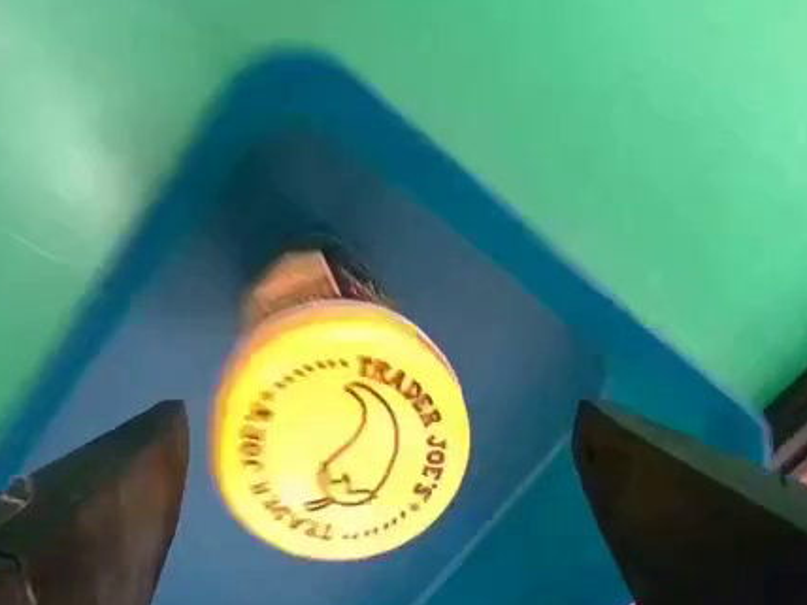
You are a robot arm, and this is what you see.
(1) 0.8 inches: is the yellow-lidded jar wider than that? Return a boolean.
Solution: True
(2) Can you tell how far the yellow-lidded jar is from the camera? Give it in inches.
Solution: 4.5
